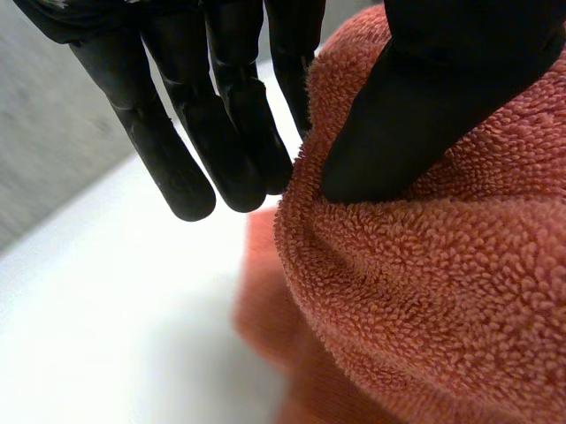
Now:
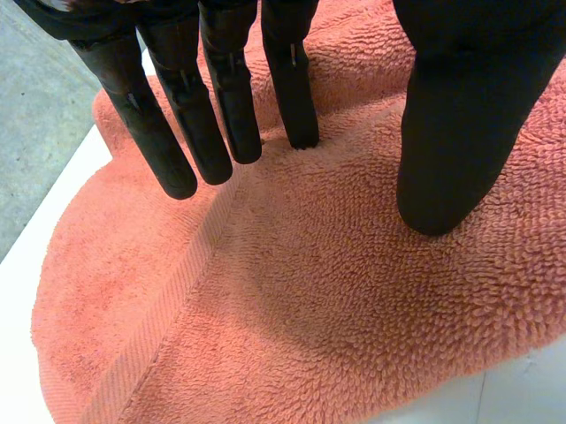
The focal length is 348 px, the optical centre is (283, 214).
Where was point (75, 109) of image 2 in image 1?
out of view
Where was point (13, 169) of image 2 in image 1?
out of view
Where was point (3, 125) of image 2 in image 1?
out of view
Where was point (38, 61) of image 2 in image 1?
out of view
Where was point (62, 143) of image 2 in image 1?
out of view
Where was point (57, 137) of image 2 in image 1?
out of view
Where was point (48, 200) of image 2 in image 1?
out of view
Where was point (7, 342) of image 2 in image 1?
out of view
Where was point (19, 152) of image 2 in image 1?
out of view
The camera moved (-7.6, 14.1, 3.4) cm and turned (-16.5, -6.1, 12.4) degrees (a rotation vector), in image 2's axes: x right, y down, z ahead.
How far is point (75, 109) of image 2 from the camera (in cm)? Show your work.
Match in image 1: out of view, so can't triangulate
Depth ≈ 49.9 cm
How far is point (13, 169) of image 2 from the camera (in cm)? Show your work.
Match in image 1: out of view, so can't triangulate
Depth ≈ 45.1 cm
